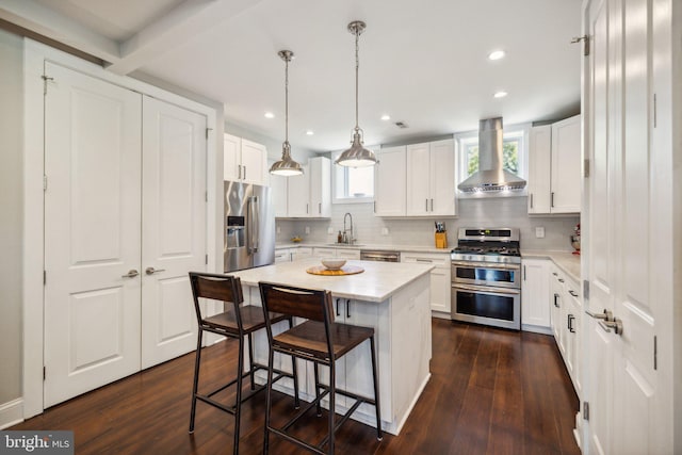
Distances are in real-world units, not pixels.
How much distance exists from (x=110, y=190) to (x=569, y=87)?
424 cm

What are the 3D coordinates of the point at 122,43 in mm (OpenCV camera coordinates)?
(-1617, -1361, 2268)

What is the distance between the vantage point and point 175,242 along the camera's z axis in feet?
9.54

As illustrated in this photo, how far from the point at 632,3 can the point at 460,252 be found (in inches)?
125

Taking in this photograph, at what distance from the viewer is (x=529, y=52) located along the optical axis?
2.38 metres

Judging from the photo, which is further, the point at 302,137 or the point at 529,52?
the point at 302,137

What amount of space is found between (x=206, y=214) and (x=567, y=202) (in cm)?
402

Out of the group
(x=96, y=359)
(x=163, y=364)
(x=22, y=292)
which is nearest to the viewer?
(x=22, y=292)

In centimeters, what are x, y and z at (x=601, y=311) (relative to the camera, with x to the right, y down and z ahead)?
(112, 36, 132)

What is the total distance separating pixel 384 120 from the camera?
3967mm

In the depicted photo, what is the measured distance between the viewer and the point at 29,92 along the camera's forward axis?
2023mm

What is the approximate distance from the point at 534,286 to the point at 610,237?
2.68 meters

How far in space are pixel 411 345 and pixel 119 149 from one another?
9.01 feet

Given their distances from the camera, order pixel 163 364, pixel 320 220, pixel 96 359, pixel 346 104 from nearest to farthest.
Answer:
pixel 96 359
pixel 163 364
pixel 346 104
pixel 320 220

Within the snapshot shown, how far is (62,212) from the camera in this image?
7.20ft

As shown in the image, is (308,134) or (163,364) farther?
(308,134)

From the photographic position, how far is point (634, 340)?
0.99 m

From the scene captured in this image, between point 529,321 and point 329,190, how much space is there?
3.50m

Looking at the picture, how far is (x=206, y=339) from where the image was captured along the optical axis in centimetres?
323

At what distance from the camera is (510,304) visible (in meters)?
3.65

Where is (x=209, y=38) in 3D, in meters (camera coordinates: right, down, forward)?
(-0.95, -1.36, 2.22)

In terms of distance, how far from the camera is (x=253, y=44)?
7.47 feet
